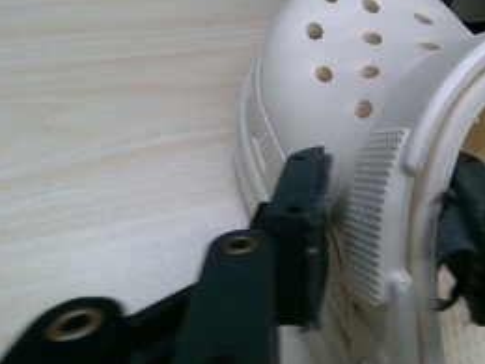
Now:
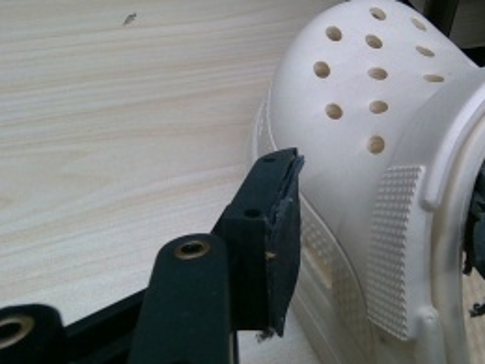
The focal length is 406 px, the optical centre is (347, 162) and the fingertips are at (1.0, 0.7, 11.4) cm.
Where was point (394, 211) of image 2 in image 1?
[375, 175]
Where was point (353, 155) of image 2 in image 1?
[340, 119]
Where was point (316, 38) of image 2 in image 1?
out of view
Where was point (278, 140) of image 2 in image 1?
[266, 102]
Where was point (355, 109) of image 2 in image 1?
[345, 72]
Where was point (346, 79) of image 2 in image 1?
[338, 42]
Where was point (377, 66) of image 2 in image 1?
[372, 30]
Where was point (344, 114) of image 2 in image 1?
[334, 78]
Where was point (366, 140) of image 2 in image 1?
[354, 105]
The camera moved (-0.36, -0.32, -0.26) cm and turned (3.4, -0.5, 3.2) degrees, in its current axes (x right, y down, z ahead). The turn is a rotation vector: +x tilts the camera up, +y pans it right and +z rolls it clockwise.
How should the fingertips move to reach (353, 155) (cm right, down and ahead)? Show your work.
Same point in image 1: (340, 119)
Lens distortion: small
With the camera's turn undone = (340, 119) rotated by (-3.4, 0.5, -3.2) degrees = (342, 144)
Parallax in x = 342 - 353 = -11 px
Pixels from centre = 342 - 347 = -5 px
Depth = (focal length · move right - pixels from centre · move ahead) / parallax = (406 · (-0.36) - (-5) · (-0.26)) / (-11) = (-146.16 - 1.3) / (-11) = -147.46 / (-11) = 13.4 cm
Right of the camera = (x - centre x) · depth / focal length = (353 - 347) · 13.4 / 406 = 0.2 cm
Down from the camera = (y - centre y) · depth / focal length = (155 - 162) · 13.4 / 406 = -0.2 cm
Offset = (right, down, depth) - fingertips = (0.2, -0.2, 13.4) - (1.0, 0.7, 11.4) = (-0.8, -0.9, 2.0) cm
If I closed now, would that point be between the fingertips? no
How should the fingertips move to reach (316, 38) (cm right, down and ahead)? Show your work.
Same point in image 1: out of view, so can't triangulate
Depth ≈ 16.7 cm
Right of the camera = (x - centre x) · depth / focal length = (316 - 347) · 16.7 / 406 = -1.3 cm
Down from the camera = (y - centre y) · depth / focal length = (38 - 162) · 16.7 / 406 = -5.1 cm
Offset = (right, down, depth) - fingertips = (-1.3, -5.1, 16.7) - (1.0, 0.7, 11.4) = (-2.3, -5.8, 5.3) cm
If I closed now, would that point be between the fingertips? no
